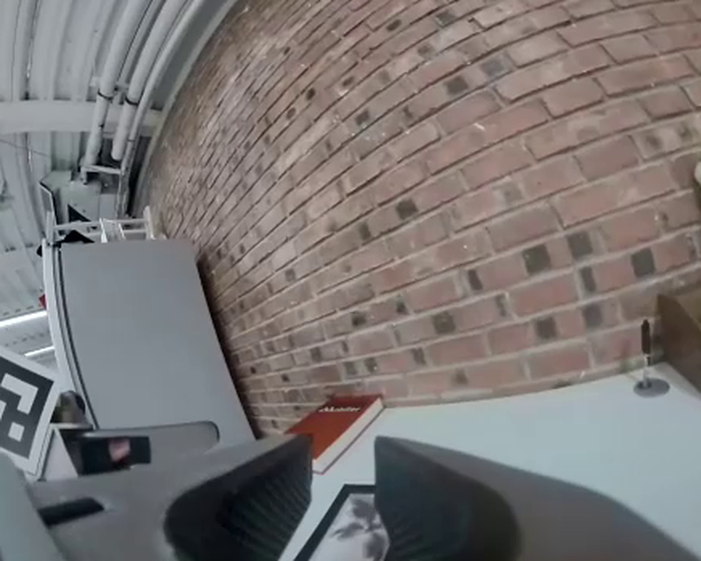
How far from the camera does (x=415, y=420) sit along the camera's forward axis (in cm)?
41.8

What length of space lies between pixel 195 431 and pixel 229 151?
2.986 feet

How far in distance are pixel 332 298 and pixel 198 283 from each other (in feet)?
1.937

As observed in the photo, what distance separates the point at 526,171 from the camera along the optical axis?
345 mm

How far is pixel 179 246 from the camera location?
827 mm

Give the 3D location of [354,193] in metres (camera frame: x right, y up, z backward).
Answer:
(0.009, 0.191, -0.529)

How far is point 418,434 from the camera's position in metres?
0.362

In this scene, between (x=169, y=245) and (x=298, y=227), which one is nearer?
(x=298, y=227)

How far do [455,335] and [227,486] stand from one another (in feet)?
1.472

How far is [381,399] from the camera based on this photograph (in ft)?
1.722

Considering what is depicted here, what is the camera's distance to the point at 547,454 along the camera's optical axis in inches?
7.91

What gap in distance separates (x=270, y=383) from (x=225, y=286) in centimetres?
39.9

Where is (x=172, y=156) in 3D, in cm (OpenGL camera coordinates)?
(-93.8, 70.0, -109.3)

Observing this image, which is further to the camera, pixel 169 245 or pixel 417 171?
pixel 169 245

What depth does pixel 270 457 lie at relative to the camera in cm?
7.4

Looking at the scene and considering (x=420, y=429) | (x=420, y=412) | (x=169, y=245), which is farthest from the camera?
(x=169, y=245)

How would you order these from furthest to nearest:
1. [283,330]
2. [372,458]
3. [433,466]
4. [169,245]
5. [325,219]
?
[169,245]
[283,330]
[325,219]
[372,458]
[433,466]

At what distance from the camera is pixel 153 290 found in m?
0.695

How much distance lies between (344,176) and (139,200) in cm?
203.4

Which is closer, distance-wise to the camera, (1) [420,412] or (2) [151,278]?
(1) [420,412]

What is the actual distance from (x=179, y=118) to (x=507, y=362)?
1706mm

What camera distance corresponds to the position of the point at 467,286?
1.363ft

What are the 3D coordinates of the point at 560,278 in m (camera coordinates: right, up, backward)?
(0.339, 0.014, -0.327)
